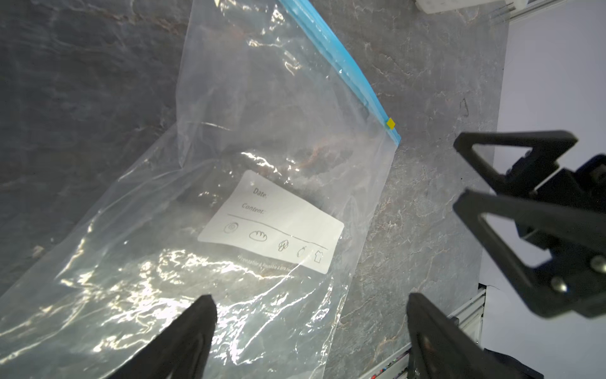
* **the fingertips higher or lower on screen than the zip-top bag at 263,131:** lower
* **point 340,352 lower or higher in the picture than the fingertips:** lower
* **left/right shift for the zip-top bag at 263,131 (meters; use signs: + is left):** 0.035
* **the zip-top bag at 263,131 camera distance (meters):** 0.182
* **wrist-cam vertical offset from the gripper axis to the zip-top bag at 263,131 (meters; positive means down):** -0.046
